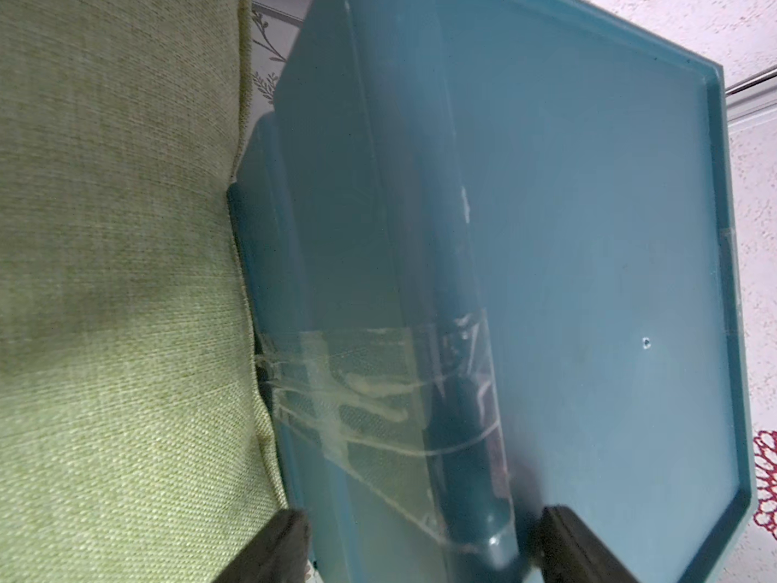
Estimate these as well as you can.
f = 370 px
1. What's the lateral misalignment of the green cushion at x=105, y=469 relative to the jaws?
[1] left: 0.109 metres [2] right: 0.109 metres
[1] left: 0.109 metres
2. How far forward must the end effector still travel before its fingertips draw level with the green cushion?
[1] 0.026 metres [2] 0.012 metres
[1] 0.026 metres
